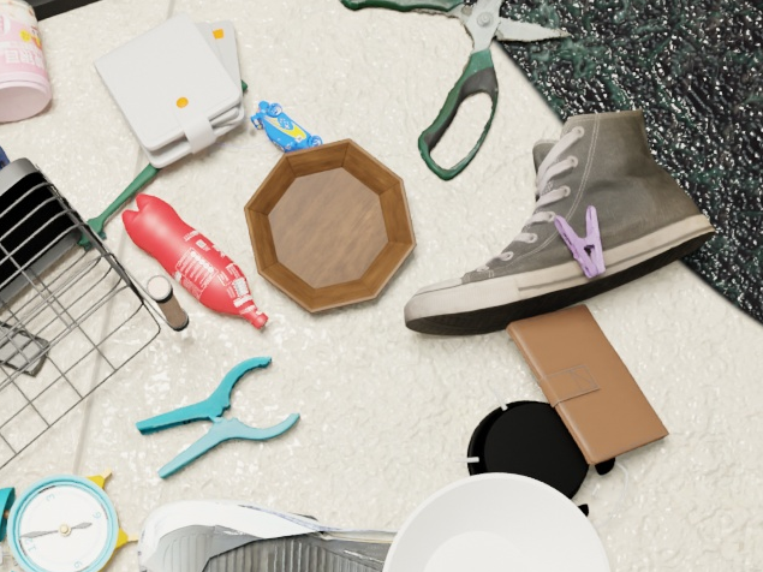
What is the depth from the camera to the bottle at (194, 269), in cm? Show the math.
Opposite edges: (133, 206), (264, 326)
Actual span across the line of sight: about 13.9 cm
Span in the image = sqrt((264 - 133)^2 + (326 - 206)^2) = 178 px
Focal length: about 1100 px
Distance from the camera = focal length * actual span / span in the image = 1100 * 13.9 / 178 = 85.9 cm
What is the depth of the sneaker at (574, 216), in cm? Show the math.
Opposite edges: (406, 326), (681, 187)
Actual span across the line of sight: about 23.1 cm
Span in the image = sqrt((681 - 406)^2 + (326 - 187)^2) = 308 px
Distance from the camera = focal length * actual span / span in the image = 1100 * 23.1 / 308 = 82.5 cm
